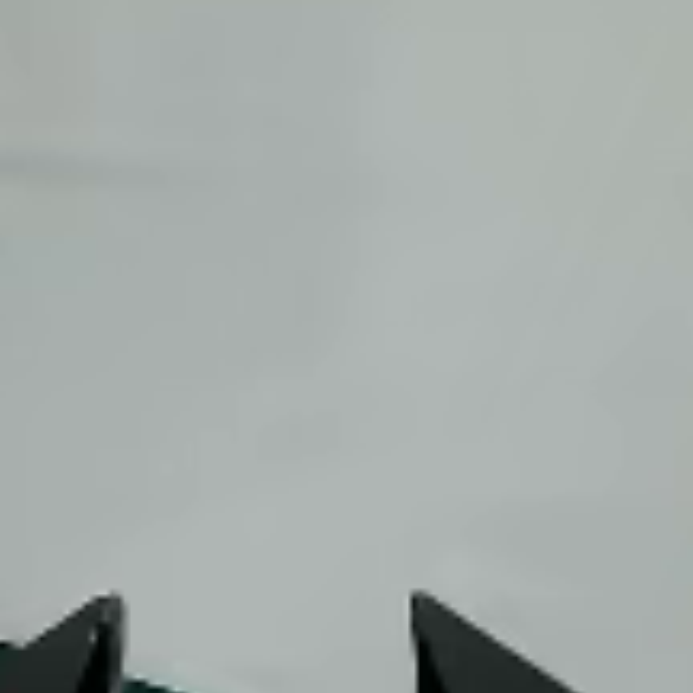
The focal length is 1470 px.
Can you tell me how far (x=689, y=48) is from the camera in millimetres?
334

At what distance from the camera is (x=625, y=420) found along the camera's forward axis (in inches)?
14.01

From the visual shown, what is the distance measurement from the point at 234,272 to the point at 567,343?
3.53 inches

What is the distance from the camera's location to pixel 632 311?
0.350 m

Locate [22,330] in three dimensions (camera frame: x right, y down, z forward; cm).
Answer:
(-9.4, -0.5, 42.1)

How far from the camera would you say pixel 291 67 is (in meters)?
0.371

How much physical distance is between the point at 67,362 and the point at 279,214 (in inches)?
3.21

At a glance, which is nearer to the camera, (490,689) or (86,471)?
(490,689)

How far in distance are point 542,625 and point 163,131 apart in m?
0.161

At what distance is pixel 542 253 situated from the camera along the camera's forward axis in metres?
0.355

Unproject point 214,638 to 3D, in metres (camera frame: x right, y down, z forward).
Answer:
(-0.037, 0.084, 0.416)

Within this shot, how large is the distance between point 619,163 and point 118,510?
0.564ft

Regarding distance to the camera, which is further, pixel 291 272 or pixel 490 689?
pixel 291 272

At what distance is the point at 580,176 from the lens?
348mm

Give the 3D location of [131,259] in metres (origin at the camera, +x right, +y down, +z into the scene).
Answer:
(-0.059, -0.024, 0.401)

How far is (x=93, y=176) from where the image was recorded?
1.317ft

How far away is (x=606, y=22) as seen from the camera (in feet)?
1.115

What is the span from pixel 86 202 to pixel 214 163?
42 millimetres

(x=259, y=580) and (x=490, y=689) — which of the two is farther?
(x=259, y=580)

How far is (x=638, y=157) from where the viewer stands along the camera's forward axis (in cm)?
34.2

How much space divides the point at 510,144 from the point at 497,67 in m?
0.018
